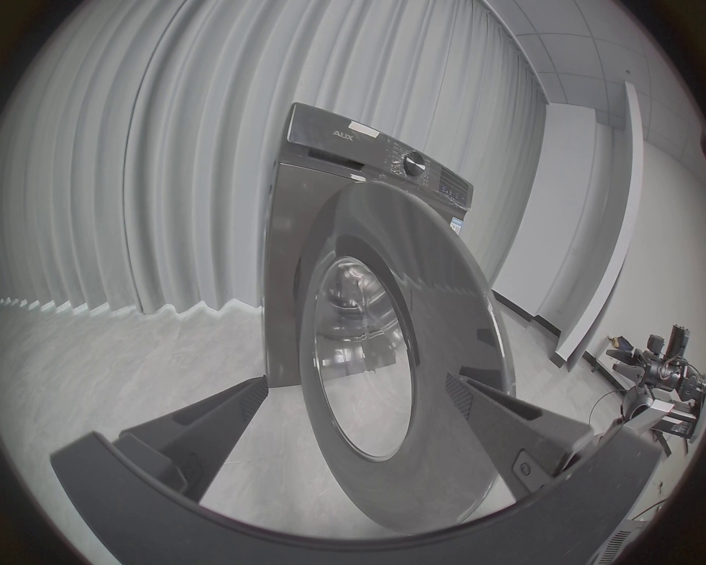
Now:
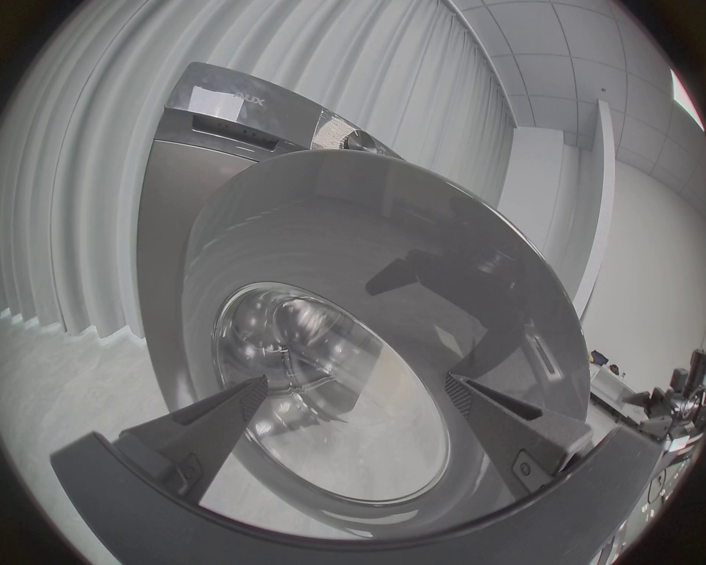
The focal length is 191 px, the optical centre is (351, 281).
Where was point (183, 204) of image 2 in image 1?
[305, 207]
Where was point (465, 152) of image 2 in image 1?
[498, 131]
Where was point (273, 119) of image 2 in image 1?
[359, 150]
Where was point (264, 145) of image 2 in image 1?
[354, 167]
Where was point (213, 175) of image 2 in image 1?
[324, 189]
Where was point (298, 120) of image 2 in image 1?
[374, 148]
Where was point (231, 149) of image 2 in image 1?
[335, 172]
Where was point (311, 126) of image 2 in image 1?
[382, 152]
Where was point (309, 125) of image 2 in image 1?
[381, 151]
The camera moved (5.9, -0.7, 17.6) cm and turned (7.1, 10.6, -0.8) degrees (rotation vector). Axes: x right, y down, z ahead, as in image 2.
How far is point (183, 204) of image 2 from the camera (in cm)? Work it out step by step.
Match in image 1: (305, 207)
Lens distortion: too large to triangulate
Depth ≈ 19.0 cm
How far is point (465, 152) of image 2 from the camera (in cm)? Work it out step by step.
Match in image 1: (498, 131)
Lens distortion: too large to triangulate
Depth ≈ 124.6 cm
